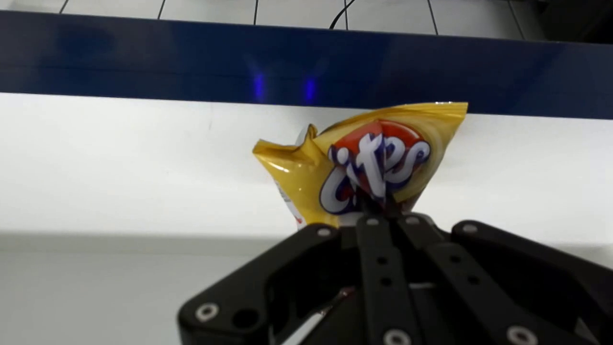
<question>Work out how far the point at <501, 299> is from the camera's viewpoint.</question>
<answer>~3.2 inches.</answer>
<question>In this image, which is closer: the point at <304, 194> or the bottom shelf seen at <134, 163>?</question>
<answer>The point at <304, 194>.</answer>
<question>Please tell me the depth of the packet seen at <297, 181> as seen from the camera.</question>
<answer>~6.6 inches.</answer>
